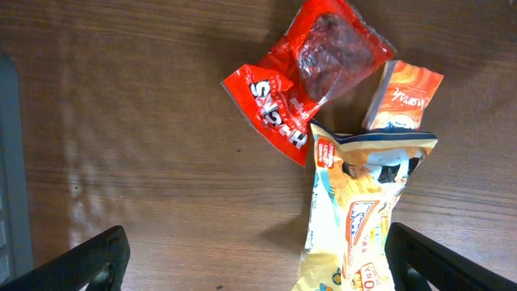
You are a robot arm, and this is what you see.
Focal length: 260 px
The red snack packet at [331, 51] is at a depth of 24.2 centimeters.
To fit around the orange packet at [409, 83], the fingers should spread 5.0 centimeters.
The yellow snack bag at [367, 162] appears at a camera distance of 24.7 centimeters.
